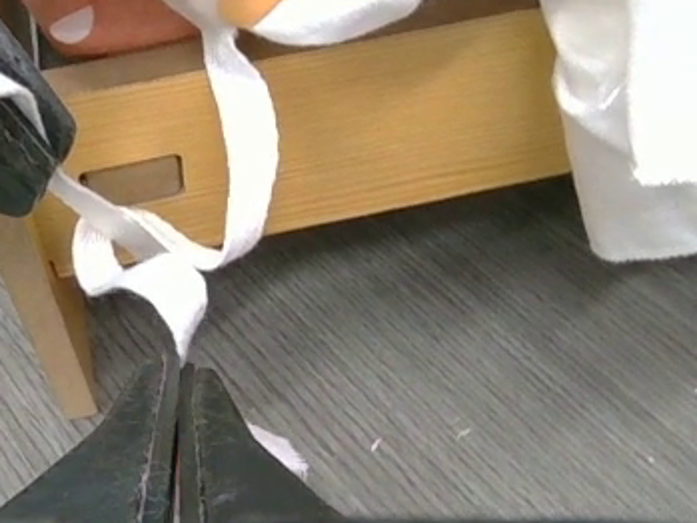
Check whether the distance from the camera to the point at x=4, y=172 is below 0.054 m.
no
Tell me the distance from the camera to the point at x=446, y=486. Reply in plain English.
The z-distance from the camera to the point at x=446, y=486 is 0.22 m.
depth check: the point at x=98, y=30 vs the point at x=108, y=462, which is farther
Reply in plain English.
Measured from the camera, the farther of the point at x=98, y=30 and the point at x=108, y=462 is the point at x=98, y=30.
Compute the norm of the vector from the point at x=152, y=446 to the point at x=4, y=172. Reply in plain English.
In the real scene, the point at x=152, y=446 and the point at x=4, y=172 are separated by 0.06 m, point to point.
Check which of the point at x=152, y=446 and the point at x=370, y=26 is farther from the camera. Reply in plain English.
Of the point at x=152, y=446 and the point at x=370, y=26, the one sitting further away is the point at x=370, y=26.
how far is the point at x=98, y=30 from the point at x=108, y=462 in real life
Reply in plain English.
The Euclidean distance from the point at x=108, y=462 to the point at x=98, y=30 measures 0.09 m.
